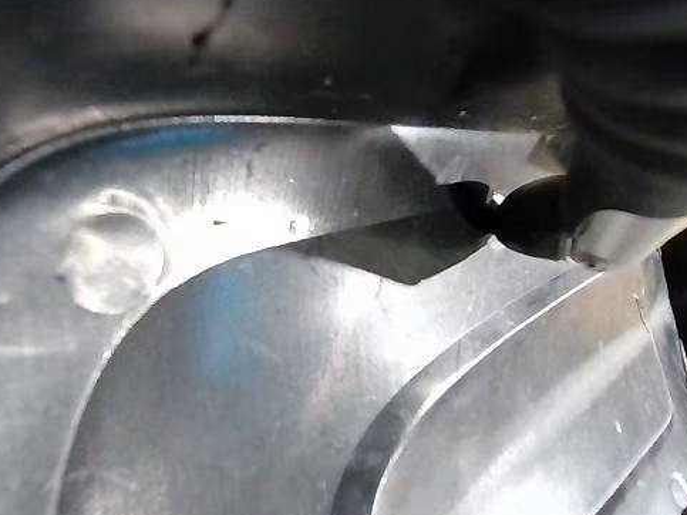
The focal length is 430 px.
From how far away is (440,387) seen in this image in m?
0.094

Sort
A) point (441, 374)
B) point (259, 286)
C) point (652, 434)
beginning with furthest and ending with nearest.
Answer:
1. point (652, 434)
2. point (441, 374)
3. point (259, 286)

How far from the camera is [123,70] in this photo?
0.173ft

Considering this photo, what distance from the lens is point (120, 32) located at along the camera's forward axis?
4.9 centimetres

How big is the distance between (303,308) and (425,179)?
3.6 centimetres

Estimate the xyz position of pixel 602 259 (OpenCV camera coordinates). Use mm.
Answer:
(43, 0, 70)

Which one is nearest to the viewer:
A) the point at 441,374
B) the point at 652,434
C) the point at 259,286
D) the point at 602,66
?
the point at 602,66

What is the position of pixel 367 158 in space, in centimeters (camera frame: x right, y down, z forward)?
(0.5, -1.8, 7.8)

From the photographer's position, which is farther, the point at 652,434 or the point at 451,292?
the point at 652,434

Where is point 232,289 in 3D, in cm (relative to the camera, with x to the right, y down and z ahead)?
(-1.7, 0.5, 6.8)

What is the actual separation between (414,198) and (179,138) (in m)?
0.045

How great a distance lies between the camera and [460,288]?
98 millimetres

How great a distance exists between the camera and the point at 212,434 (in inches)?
2.50

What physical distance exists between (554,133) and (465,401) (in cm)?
6.6

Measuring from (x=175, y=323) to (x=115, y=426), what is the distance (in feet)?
0.049

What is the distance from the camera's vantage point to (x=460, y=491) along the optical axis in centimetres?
9.4

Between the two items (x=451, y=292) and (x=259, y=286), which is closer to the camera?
(x=259, y=286)

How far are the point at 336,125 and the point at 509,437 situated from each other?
0.085 metres

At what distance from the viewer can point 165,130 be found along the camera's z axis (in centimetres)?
6.1

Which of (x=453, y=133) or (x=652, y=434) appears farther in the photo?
(x=652, y=434)

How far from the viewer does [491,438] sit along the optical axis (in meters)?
0.101

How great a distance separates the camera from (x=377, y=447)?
8.2 cm

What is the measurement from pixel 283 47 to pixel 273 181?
0.066 feet
